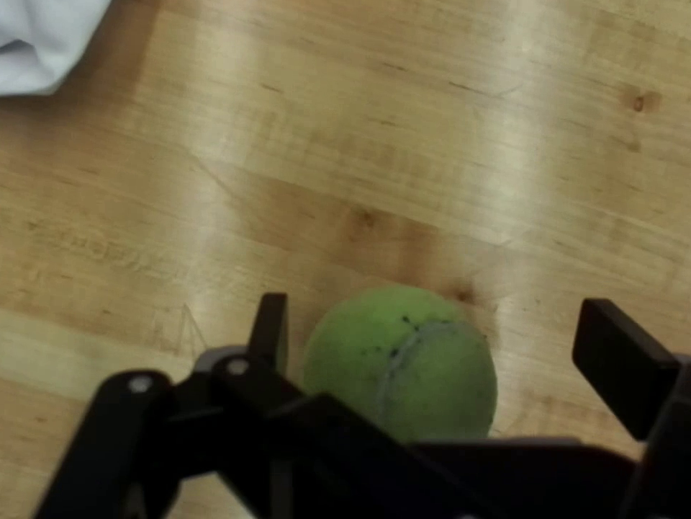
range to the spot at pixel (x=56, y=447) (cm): 21
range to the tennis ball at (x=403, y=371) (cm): 16
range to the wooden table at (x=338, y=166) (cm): 21
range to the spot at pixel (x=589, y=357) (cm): 15
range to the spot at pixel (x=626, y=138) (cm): 22
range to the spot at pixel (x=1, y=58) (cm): 20
